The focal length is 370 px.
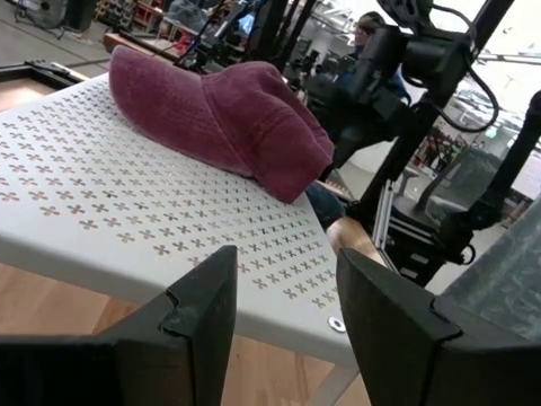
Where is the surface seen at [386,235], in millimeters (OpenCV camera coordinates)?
(257, 72, 825)

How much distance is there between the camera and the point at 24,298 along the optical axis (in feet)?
0.845

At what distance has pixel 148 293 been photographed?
146 mm

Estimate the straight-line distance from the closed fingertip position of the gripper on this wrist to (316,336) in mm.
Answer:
71

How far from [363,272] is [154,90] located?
0.803 feet

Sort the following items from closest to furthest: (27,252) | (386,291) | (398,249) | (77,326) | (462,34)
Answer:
1. (386,291)
2. (27,252)
3. (77,326)
4. (462,34)
5. (398,249)

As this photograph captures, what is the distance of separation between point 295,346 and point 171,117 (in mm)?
196

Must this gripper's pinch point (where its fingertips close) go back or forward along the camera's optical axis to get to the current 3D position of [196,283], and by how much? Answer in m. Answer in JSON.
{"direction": "back", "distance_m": 0.031}

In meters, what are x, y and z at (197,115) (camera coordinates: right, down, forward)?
(-0.058, -0.069, 0.286)

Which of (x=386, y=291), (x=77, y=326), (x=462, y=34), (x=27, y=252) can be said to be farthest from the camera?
(x=462, y=34)

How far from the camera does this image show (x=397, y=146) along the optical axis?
0.854 metres

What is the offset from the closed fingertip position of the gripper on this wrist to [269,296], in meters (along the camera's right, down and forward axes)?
(-0.006, 0.023, 0.062)

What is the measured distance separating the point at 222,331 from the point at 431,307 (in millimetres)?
43

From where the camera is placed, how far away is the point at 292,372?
0.312 m

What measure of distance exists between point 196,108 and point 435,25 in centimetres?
40.7

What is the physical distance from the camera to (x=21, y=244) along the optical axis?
0.131 m

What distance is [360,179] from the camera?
0.988 metres

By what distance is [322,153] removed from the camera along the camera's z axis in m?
0.290

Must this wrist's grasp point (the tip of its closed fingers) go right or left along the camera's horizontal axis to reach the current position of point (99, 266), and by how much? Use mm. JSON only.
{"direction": "left", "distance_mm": 72}

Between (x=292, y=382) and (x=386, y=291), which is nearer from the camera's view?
(x=386, y=291)

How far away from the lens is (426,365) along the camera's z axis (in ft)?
0.205

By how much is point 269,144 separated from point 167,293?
0.738 ft

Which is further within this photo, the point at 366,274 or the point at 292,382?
the point at 292,382

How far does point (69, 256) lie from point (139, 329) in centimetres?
9.4

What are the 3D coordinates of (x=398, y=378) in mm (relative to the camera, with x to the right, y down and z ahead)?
(25, 34, 72)

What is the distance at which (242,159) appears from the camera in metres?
0.292
